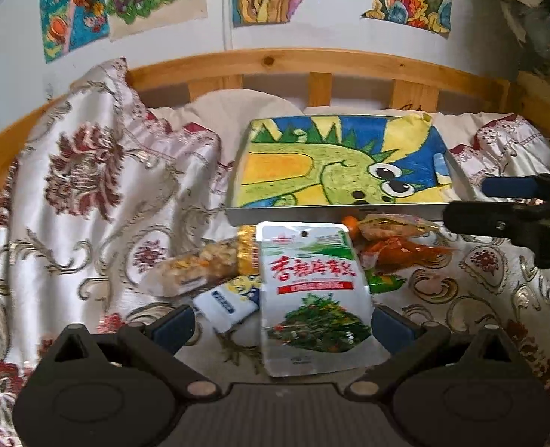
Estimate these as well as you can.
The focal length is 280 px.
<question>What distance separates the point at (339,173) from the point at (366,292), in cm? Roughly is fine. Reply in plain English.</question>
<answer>Taking depth into account, the point at (339,173) and the point at (366,292) are 24 centimetres apart.</answer>
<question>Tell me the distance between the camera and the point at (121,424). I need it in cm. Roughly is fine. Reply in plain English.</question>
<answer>Looking through the camera, the point at (121,424) is about 4 centimetres away.</answer>
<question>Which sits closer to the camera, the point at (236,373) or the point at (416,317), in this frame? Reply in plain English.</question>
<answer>Of the point at (236,373) and the point at (416,317), the shallower in depth is the point at (236,373).</answer>
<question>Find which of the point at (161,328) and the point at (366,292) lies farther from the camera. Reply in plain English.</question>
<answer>When the point at (161,328) and the point at (366,292) are compared by camera distance, the farther is the point at (366,292).</answer>
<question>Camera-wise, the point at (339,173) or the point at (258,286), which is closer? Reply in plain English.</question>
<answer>Comparing how far the point at (339,173) and the point at (258,286) are from the camera, the nearer is the point at (258,286).</answer>
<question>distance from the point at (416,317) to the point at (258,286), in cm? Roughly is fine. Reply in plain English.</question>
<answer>The distance separating the point at (416,317) and the point at (258,286) is roughly 16 centimetres.</answer>
